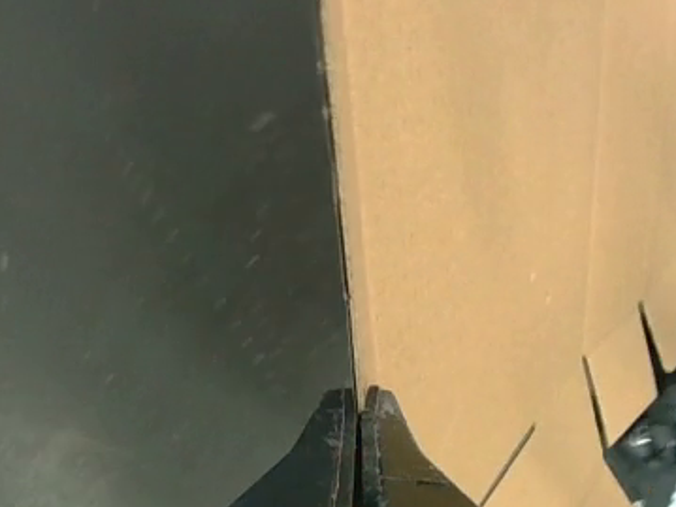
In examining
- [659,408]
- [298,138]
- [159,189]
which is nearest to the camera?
[159,189]

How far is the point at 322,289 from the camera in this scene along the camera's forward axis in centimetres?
43.7

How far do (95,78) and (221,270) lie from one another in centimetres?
11.8

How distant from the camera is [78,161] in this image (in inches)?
14.99

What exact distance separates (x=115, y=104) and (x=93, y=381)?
0.144 meters

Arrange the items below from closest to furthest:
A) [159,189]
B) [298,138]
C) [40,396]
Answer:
1. [40,396]
2. [159,189]
3. [298,138]

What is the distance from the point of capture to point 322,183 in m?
0.442

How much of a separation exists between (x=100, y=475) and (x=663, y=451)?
413mm

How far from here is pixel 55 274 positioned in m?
0.371

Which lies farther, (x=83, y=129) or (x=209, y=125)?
(x=209, y=125)

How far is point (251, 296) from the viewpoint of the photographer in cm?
41.7

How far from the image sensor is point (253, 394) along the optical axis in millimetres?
413

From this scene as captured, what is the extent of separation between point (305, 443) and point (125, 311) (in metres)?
0.295

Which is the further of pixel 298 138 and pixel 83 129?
pixel 298 138

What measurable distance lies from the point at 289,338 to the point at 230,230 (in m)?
0.070

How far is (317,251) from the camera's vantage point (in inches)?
17.24

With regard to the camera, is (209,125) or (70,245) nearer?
(70,245)

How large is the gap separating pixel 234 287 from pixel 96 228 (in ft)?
0.260

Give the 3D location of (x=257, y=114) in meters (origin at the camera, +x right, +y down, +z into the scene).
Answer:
(-0.046, -0.078, 0.428)

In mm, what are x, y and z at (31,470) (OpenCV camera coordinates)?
(-152, 107, 358)

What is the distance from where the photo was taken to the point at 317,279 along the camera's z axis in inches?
17.19

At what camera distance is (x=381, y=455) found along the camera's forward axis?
0.104m

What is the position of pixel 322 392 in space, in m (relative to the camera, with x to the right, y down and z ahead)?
(-0.009, 0.083, 0.432)
